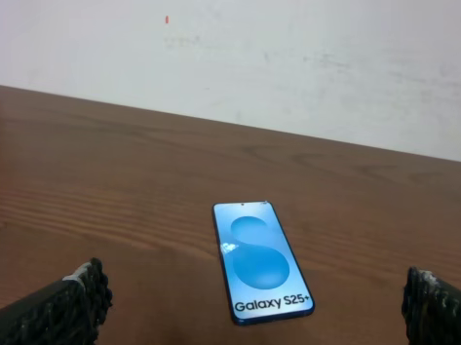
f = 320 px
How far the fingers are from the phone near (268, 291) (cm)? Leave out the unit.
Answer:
20.4
